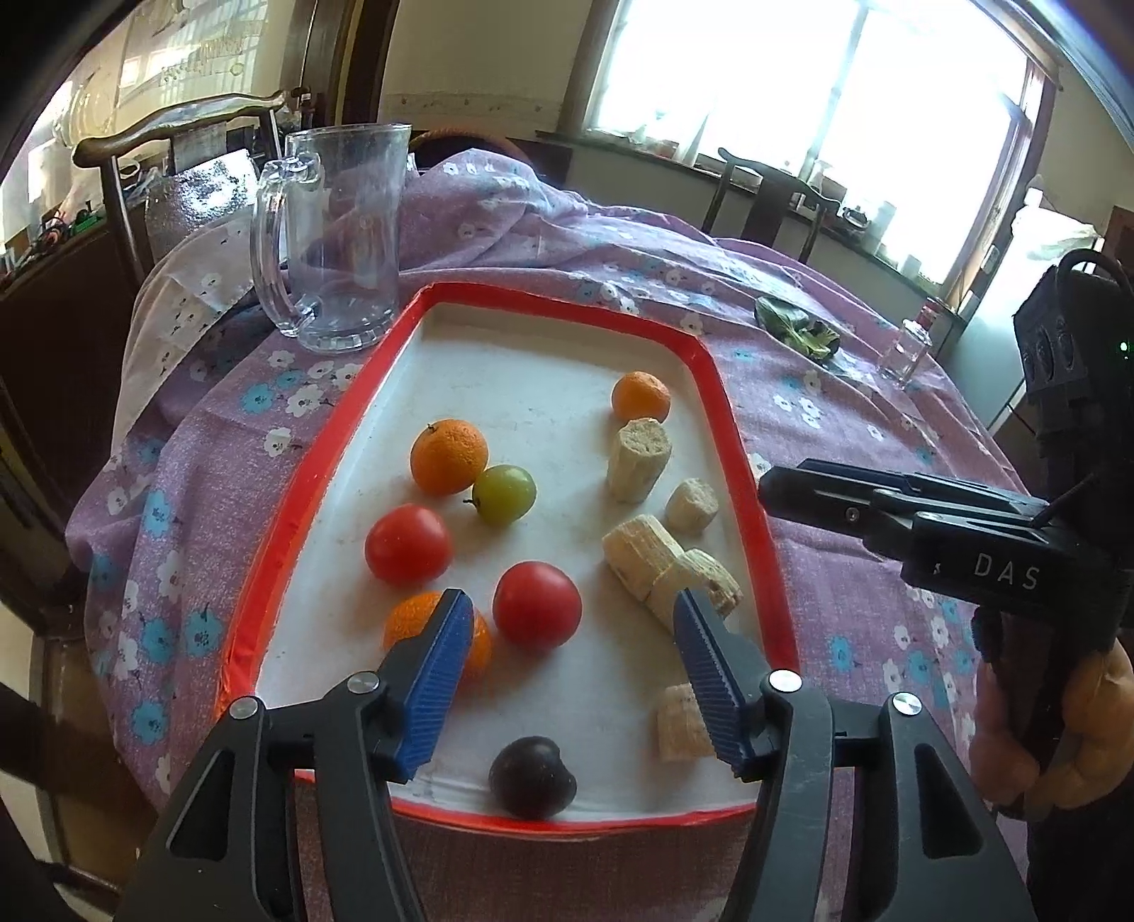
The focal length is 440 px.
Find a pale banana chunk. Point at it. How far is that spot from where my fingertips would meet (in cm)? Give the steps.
Where the fingertips would meet: at (572, 599), depth ~ 13.1 cm
Pale banana chunk: at (639, 452), depth ~ 19.8 cm
Forward = object depth - fingertip depth = 19.8 - 13.1 = 6.7 cm
Right of the fingertips ~ 3.0 cm
Down from the fingertips ~ -5.0 cm
Straight-line distance = sqrt(forward**2 + right**2 + down**2) = sqrt(6.7**2 + 3.0**2 + (-5.0)**2) = 8.9 cm
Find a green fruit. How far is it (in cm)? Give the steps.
Position in the image: (505, 488)
Edge pixels: (479, 514), (527, 472)
Span in the image = sqrt((527 - 479)**2 + (514 - 472)**2) = 64 px
True span ~ 2.8 cm
Depth = focal length * true span / span in the image = 440 * 2.8 / 64 = 19.2 cm
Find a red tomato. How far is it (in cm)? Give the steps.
Position in the image: (537, 603)
Edge pixels: (496, 588), (578, 624)
Span in the image = sqrt((578 - 496)**2 + (624 - 588)**2) = 90 px
True span ~ 3.2 cm
Depth = focal length * true span / span in the image = 440 * 3.2 / 90 = 15.6 cm
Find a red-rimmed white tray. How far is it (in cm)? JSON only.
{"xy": [521, 366], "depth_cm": 27.6}
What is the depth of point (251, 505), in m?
0.17
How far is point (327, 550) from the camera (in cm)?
16.5
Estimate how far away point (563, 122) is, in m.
1.20
